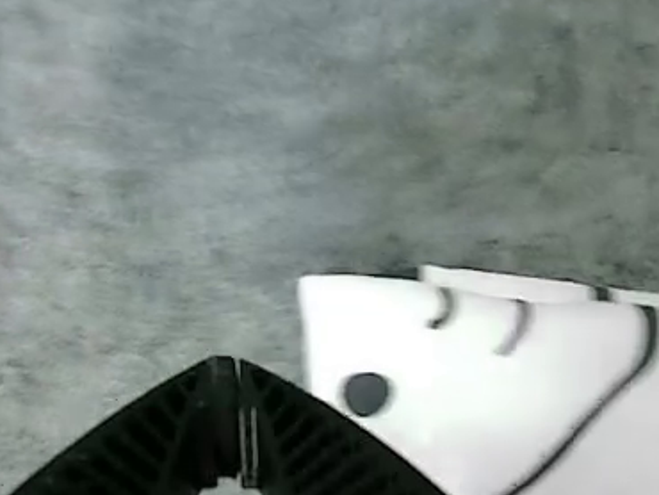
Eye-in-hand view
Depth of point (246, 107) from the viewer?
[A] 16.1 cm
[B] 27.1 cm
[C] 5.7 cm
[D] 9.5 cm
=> A
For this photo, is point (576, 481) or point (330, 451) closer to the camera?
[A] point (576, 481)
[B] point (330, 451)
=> B
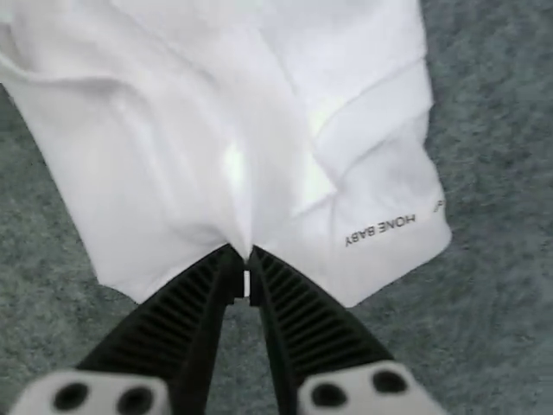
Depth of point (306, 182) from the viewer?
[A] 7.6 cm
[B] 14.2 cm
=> B
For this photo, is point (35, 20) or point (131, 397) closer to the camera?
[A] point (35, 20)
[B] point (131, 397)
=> B
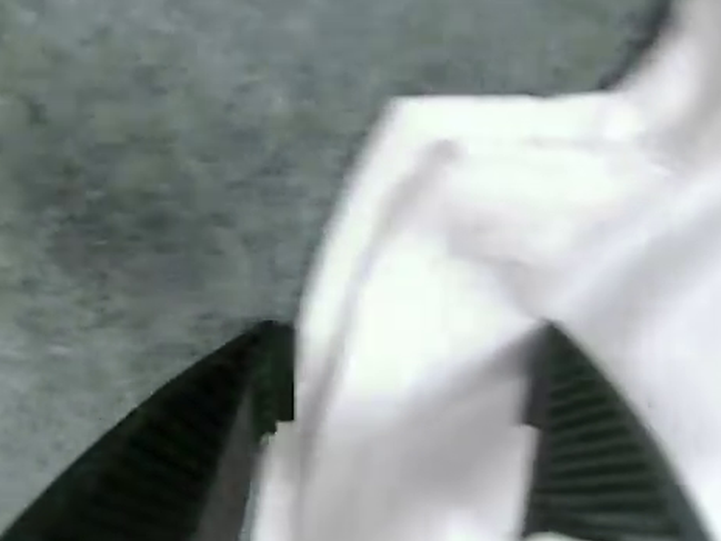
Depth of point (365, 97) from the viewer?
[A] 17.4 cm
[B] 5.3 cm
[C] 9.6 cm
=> C
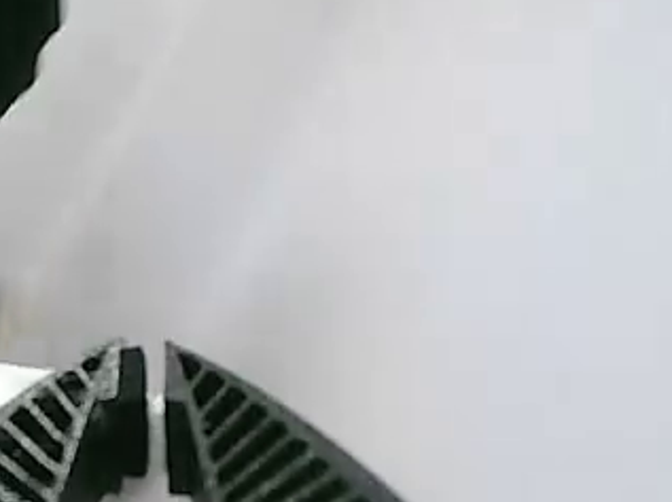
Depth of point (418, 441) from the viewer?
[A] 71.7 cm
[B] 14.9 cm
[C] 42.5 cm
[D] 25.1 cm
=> A
